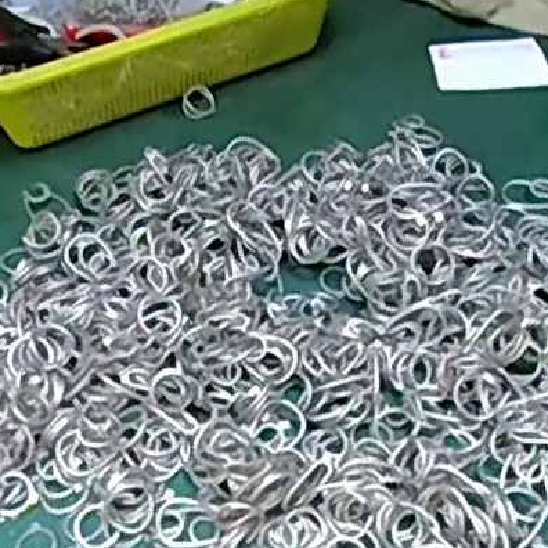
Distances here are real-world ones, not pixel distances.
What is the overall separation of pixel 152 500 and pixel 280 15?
0.345 metres

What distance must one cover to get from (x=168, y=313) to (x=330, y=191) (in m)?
0.117

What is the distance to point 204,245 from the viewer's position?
1.706 ft

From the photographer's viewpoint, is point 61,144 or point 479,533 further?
point 61,144

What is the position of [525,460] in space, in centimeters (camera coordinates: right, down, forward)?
(11.0, 8.2, 42.7)

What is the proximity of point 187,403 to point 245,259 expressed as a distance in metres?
0.096

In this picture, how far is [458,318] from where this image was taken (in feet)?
1.566

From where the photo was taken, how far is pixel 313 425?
450mm

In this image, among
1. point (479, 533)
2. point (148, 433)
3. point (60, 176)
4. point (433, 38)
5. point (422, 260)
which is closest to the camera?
point (479, 533)

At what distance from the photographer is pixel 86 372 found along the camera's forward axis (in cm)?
46.2

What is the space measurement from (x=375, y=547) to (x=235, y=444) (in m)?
0.073

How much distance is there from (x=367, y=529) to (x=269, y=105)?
327mm

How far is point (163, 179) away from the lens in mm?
560

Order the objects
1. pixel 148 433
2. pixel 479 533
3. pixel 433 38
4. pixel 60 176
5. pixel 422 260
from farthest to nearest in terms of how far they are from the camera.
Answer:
pixel 433 38 > pixel 60 176 > pixel 422 260 > pixel 148 433 > pixel 479 533

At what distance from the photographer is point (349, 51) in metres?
0.686

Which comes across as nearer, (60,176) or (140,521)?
(140,521)

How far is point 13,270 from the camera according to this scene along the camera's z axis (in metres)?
0.532

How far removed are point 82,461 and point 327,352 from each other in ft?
0.413

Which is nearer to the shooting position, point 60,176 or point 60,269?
point 60,269

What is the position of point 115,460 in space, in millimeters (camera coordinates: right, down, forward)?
(-72, 85, 442)

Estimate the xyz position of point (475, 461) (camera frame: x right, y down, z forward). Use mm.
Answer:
(90, 84, 436)

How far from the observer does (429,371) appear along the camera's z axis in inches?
18.41

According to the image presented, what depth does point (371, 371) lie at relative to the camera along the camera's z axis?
0.462 meters
